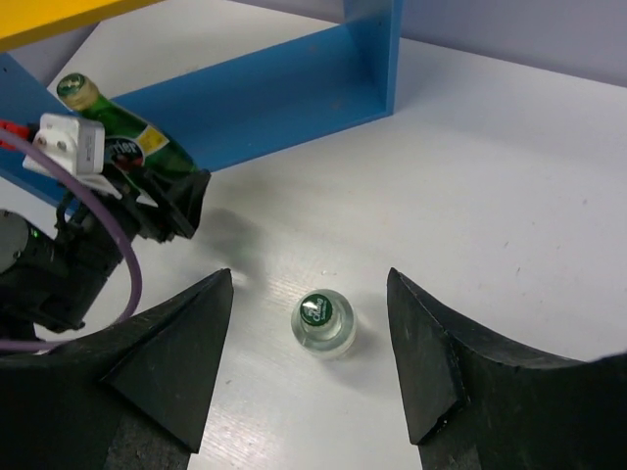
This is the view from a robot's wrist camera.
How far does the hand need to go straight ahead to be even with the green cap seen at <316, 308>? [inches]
Around 2.9 in forward.
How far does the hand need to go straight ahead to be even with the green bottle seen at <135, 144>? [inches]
Around 8.0 in forward.
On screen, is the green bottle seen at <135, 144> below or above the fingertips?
In the picture, the green bottle seen at <135, 144> is above the fingertips.
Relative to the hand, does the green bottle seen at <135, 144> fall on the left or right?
Going by the photo, left.
